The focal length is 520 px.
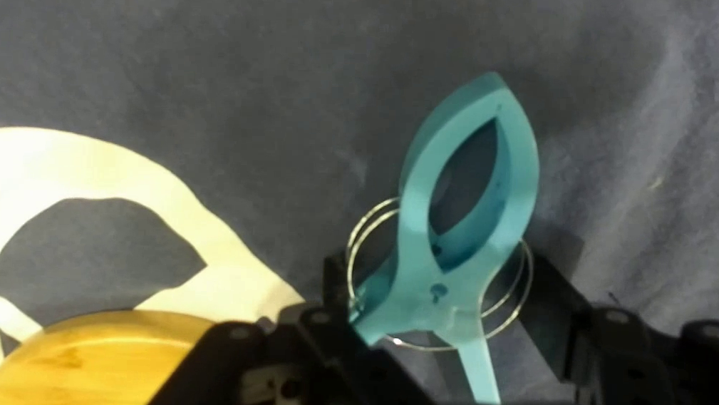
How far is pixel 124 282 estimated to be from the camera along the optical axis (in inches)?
7.15

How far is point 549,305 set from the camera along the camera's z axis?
5.63 inches

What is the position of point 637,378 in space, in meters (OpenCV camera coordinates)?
(0.050, 0.032, 0.096)

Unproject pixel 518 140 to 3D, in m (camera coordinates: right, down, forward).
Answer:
(0.042, -0.016, 0.141)

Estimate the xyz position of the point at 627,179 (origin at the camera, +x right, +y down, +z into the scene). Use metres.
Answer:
(0.077, -0.007, 0.154)

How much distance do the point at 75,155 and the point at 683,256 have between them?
7.53 inches

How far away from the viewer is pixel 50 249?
177mm

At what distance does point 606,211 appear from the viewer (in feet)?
0.523

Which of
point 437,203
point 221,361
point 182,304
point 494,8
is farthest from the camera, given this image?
point 182,304

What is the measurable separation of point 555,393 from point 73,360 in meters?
0.179

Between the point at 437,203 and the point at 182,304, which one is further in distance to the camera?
the point at 182,304

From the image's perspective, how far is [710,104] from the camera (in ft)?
0.472

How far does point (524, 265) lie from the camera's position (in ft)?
0.536

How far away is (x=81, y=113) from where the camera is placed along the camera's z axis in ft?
0.506

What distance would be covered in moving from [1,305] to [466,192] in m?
0.175

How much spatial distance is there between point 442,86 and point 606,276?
0.273 feet

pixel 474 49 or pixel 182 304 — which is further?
pixel 182 304

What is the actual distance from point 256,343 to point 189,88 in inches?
3.06

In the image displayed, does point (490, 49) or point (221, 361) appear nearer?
point (221, 361)

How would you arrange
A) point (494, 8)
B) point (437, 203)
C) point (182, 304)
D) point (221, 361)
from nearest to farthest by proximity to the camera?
point (221, 361)
point (494, 8)
point (437, 203)
point (182, 304)

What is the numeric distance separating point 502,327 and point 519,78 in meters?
0.085

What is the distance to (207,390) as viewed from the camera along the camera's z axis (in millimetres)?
96

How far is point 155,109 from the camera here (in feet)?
0.498
